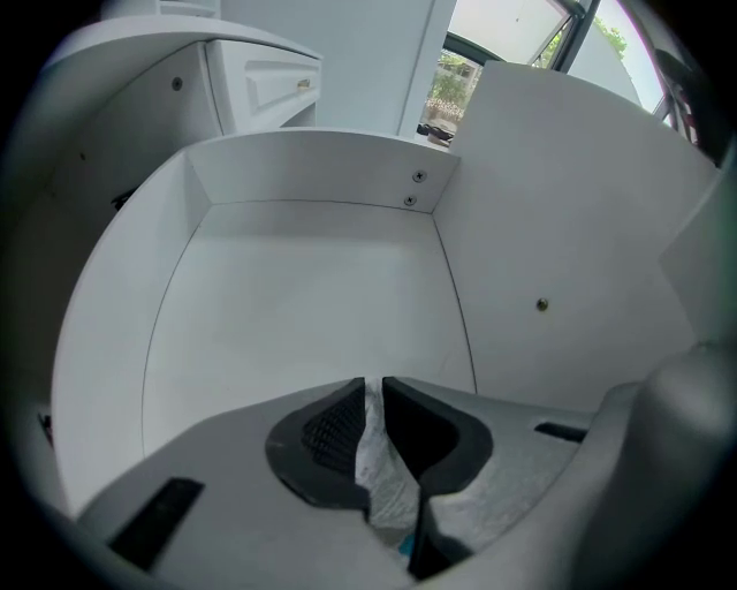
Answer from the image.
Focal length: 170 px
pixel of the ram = not in the image
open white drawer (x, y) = (299, 301)
